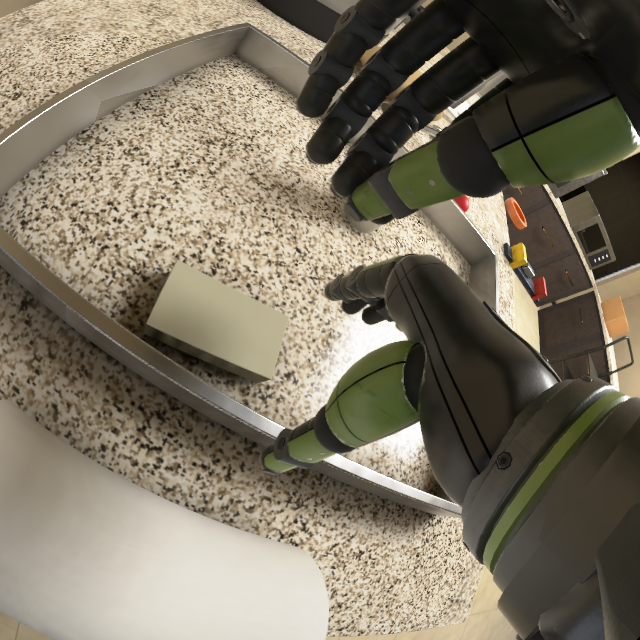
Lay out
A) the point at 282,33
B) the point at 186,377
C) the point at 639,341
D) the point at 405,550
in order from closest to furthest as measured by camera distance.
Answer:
the point at 186,377 → the point at 405,550 → the point at 282,33 → the point at 639,341

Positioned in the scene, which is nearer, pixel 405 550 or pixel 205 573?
pixel 205 573

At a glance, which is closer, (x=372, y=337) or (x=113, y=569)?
(x=113, y=569)

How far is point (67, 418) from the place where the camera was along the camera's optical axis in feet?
0.594

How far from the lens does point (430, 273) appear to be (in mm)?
116

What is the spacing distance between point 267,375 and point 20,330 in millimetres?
209

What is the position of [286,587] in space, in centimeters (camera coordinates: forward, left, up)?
(14.1, 1.9, -15.4)

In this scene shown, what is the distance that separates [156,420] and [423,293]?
217 millimetres

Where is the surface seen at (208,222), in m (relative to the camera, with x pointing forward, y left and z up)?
(0.297, 0.110, 0.096)

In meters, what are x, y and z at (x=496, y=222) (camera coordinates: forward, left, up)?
(0.814, -0.512, 0.283)

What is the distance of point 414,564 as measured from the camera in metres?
0.319

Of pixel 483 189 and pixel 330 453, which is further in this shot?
pixel 330 453

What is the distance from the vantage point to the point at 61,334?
0.636 ft

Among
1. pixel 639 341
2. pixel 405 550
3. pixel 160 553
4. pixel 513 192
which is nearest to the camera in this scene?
pixel 160 553

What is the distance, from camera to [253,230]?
12.81 inches

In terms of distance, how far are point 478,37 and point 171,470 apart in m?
0.310

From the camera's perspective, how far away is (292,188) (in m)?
0.375

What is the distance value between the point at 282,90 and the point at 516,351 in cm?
53.2

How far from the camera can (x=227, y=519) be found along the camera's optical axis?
0.746ft

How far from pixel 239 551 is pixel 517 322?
3.593m

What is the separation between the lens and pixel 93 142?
23.9cm

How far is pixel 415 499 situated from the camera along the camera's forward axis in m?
0.271

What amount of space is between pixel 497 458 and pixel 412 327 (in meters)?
0.056
